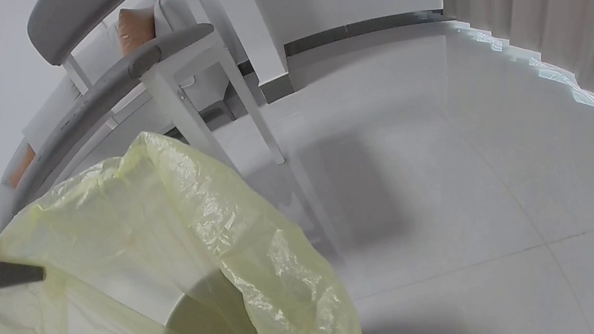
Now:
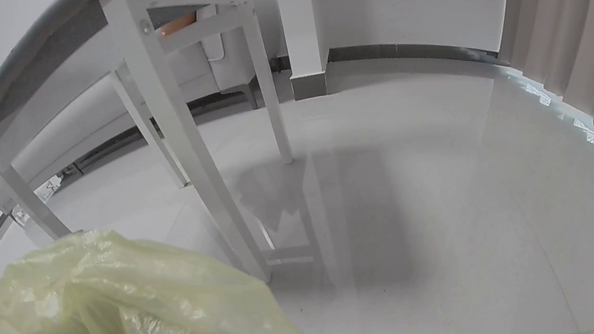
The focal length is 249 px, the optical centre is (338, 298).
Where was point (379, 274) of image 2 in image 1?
[378, 233]
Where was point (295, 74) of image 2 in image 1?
[262, 80]
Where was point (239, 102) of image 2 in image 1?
[217, 116]
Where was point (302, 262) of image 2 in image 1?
[317, 238]
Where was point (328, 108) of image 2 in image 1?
[300, 104]
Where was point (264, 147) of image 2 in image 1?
[254, 155]
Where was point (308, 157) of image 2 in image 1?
[293, 155]
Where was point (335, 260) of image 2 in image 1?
[342, 231]
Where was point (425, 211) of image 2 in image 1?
[403, 176]
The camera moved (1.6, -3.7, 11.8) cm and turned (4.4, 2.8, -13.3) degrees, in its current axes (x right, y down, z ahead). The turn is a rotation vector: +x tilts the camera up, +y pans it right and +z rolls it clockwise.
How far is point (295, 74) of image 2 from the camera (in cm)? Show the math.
In image 1: (262, 80)
Lens distortion: too large to triangulate
Estimated depth ≈ 77.9 cm
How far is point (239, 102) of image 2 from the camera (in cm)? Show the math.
In image 1: (217, 116)
Lens distortion: too large to triangulate
Estimated depth ≈ 96.9 cm
